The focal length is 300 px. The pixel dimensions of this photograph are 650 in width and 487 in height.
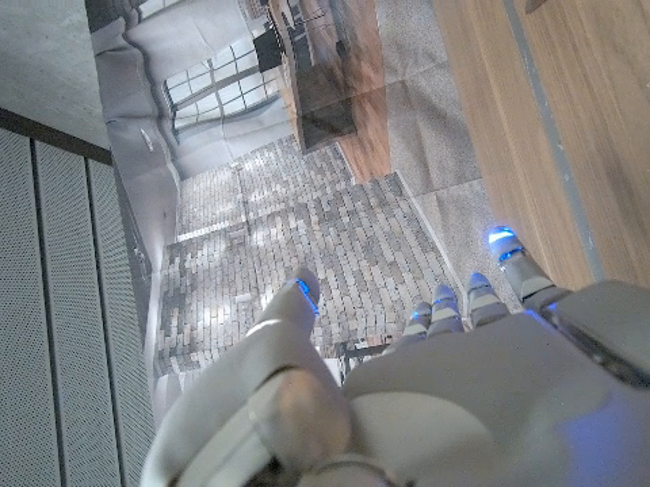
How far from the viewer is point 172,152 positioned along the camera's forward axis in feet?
2.529

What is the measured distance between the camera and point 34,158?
139.1cm

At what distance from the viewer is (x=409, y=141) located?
0.566 m

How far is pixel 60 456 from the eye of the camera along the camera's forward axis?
1122 mm

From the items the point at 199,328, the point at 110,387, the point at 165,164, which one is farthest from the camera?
the point at 110,387

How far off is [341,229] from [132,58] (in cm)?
70.3

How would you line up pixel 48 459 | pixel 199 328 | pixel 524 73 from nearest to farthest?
pixel 524 73 → pixel 199 328 → pixel 48 459

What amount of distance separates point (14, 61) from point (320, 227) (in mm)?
1280

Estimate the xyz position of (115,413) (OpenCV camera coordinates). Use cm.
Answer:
(-83.1, 63.3, 128.7)

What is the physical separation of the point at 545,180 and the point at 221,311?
0.647m

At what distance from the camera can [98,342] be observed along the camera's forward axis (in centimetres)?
132.1

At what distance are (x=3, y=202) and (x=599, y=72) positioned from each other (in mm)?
1705

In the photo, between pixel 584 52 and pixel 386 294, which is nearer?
pixel 584 52

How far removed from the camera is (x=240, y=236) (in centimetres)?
69.5

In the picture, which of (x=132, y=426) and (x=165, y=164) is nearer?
(x=165, y=164)

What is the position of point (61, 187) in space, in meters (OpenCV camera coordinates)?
(-1.109, -0.215, 1.435)

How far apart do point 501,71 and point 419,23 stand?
34.4 cm

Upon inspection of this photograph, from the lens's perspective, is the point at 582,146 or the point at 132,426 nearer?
the point at 582,146

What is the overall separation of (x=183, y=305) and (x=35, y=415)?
84.3cm

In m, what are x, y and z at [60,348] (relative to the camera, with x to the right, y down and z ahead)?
(-0.971, 0.363, 1.222)

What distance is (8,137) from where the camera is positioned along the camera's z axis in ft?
4.396

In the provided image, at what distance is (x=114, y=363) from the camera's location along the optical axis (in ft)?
4.403

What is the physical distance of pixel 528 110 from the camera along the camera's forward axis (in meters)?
0.265
